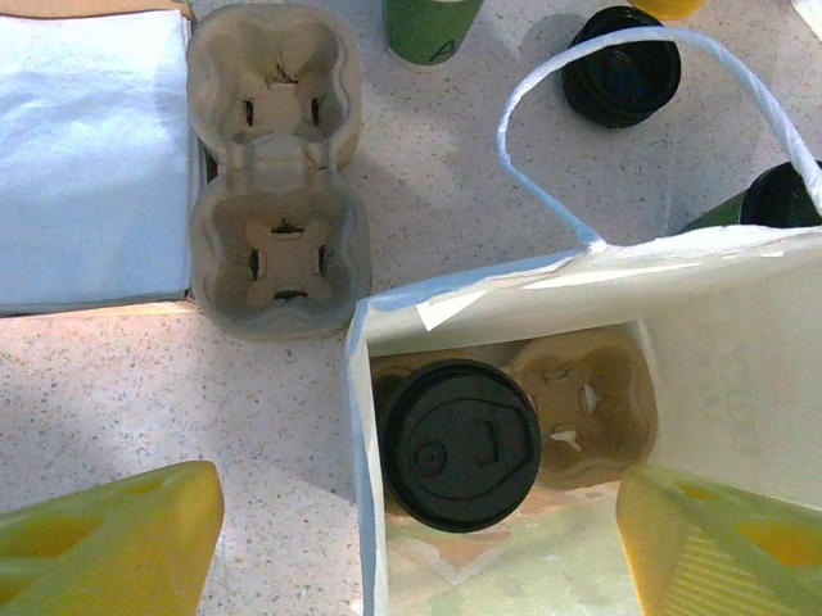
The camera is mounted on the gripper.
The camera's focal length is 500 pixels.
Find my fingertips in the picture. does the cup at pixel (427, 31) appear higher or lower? Higher.
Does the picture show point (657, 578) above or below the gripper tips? Below.
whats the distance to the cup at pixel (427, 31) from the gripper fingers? 34.7 cm.
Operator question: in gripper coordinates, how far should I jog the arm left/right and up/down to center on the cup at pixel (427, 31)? Right by 0.4 cm, up by 8.7 cm.
